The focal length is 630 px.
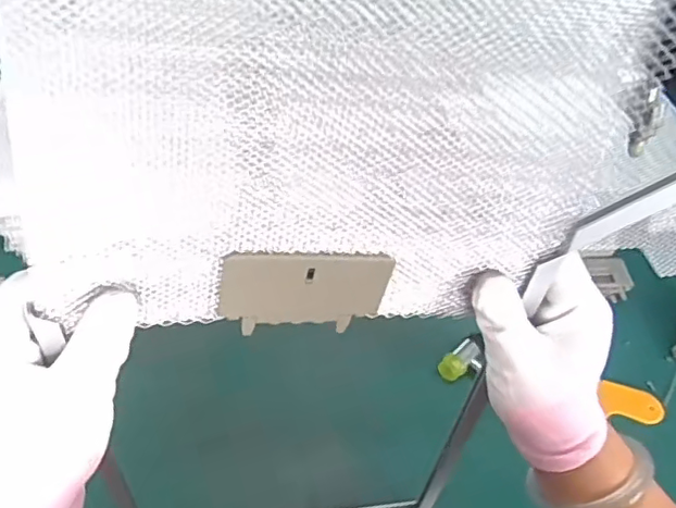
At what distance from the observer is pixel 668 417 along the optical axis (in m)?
0.664

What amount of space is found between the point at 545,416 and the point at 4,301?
0.919 ft

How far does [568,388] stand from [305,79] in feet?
1.009

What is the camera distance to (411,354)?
0.690m

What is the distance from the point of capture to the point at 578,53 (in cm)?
43.0

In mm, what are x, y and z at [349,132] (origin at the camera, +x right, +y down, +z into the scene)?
(8, -98, 520)

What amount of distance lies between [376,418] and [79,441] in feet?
1.474

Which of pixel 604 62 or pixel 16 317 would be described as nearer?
pixel 16 317

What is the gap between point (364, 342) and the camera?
2.325ft

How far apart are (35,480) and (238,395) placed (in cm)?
43.7

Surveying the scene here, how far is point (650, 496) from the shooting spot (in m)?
0.384

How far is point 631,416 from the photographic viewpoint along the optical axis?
0.665 m

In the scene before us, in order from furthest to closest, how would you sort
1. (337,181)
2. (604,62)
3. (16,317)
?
(337,181) → (604,62) → (16,317)

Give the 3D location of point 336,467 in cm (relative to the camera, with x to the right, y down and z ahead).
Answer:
(-0.3, 24.1, 69.5)

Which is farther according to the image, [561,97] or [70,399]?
[561,97]

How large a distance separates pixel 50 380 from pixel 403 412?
1.541ft

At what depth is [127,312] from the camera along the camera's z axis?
281mm

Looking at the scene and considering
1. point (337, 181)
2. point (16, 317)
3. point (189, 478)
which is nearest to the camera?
point (16, 317)

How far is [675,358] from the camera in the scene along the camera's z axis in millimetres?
714

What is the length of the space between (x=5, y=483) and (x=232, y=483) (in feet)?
1.456

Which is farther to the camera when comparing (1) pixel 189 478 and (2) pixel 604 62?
(1) pixel 189 478

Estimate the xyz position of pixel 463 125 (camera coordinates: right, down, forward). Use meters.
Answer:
(0.094, -0.097, 0.492)

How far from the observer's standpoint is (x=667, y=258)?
2.654 ft
